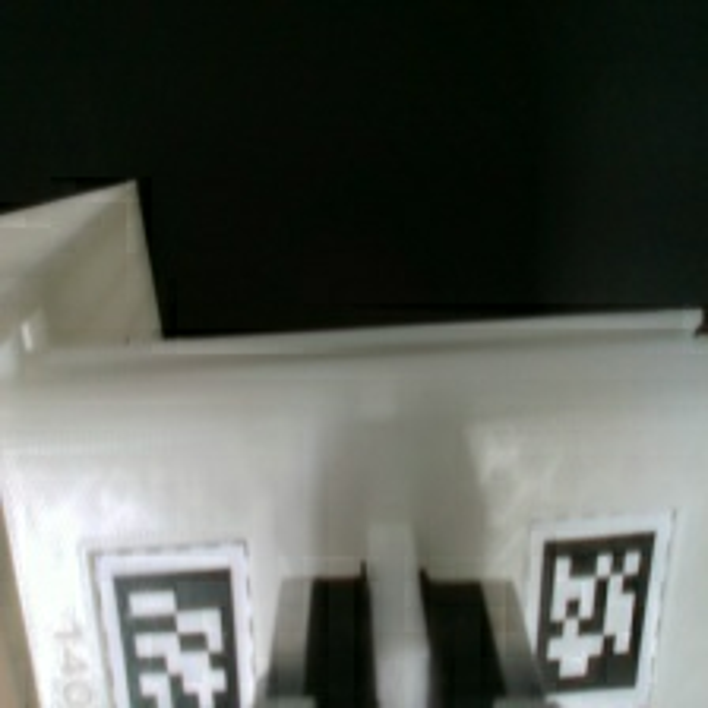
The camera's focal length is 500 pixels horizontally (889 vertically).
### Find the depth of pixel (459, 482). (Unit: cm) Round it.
Around 8cm

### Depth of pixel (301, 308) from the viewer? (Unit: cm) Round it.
Around 14cm

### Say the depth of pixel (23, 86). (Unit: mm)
Around 124mm

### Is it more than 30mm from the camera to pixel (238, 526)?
Yes

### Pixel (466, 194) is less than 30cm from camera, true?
Yes

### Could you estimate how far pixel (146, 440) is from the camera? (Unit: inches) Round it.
Around 3in

